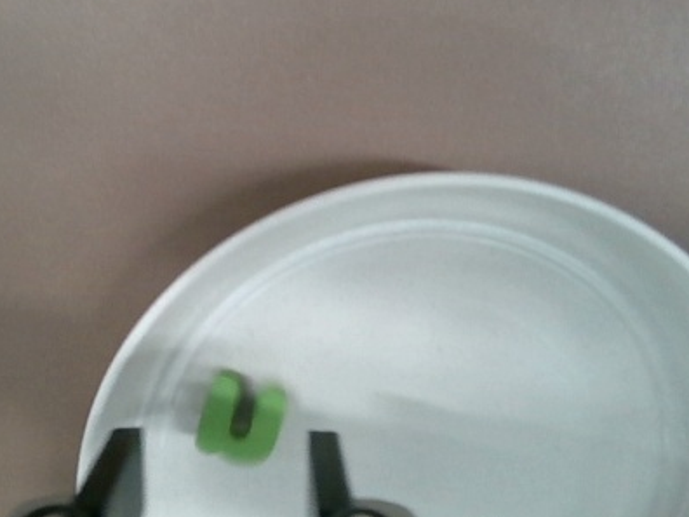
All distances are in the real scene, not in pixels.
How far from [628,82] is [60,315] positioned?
0.176m

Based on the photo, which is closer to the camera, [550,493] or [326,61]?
[326,61]

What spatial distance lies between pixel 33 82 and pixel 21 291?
0.061 m

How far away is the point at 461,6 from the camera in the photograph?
0.181 metres

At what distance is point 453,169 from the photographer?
19.3 centimetres

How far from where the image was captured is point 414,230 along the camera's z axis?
18.8 centimetres

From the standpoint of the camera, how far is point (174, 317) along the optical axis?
0.591 feet

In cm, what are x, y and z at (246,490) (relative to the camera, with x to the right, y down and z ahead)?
(-3.1, 7.2, 21.1)

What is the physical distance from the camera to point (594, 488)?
0.221 metres

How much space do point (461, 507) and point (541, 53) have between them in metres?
0.139

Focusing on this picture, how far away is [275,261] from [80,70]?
0.075m

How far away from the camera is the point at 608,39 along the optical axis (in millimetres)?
188

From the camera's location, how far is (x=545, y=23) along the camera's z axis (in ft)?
0.606

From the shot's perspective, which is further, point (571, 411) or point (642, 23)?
point (571, 411)

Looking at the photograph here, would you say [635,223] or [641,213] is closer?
[635,223]

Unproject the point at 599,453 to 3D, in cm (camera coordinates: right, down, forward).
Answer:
(7.7, 5.9, 21.7)

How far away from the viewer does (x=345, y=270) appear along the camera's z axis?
19.2 centimetres

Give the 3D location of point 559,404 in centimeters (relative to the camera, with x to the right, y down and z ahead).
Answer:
(6.4, 4.4, 21.2)

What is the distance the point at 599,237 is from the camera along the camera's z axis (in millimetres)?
186

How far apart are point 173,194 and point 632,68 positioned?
0.132 meters

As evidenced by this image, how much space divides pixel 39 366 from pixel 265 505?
0.082 m
